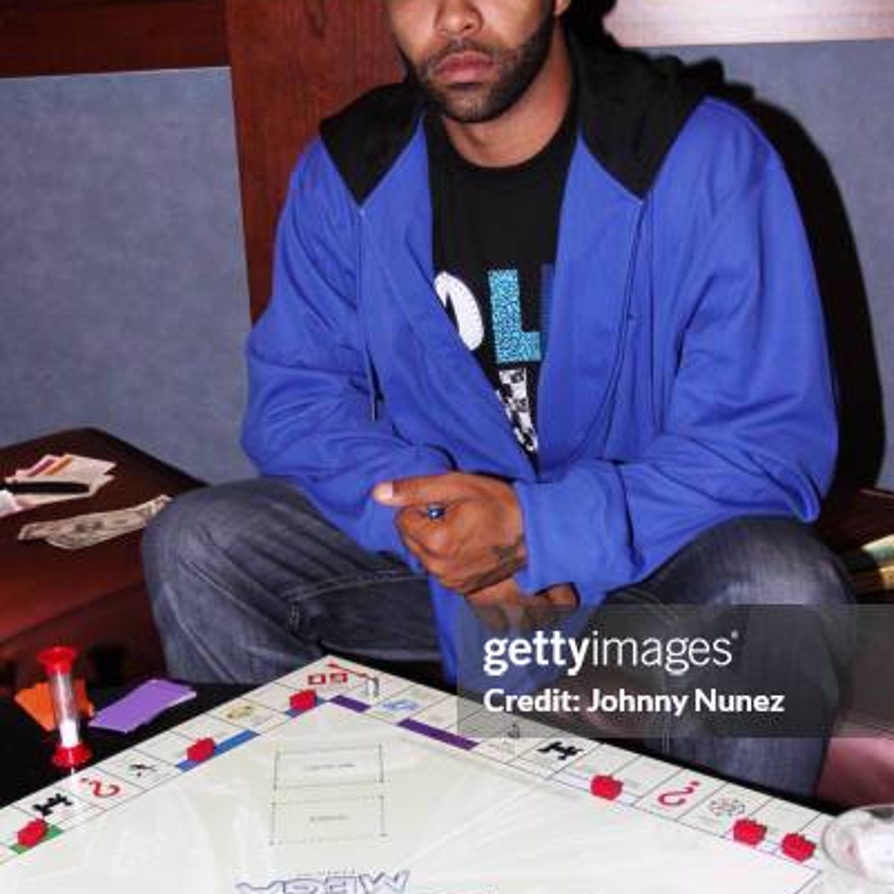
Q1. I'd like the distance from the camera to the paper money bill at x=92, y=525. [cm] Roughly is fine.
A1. Approx. 215 centimeters.

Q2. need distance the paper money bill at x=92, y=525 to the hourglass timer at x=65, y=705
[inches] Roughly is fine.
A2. Approx. 29 inches.

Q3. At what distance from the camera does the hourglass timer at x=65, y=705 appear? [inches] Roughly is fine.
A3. Approx. 56 inches.

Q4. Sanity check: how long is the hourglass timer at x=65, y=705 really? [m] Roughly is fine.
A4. Approx. 0.08 meters.

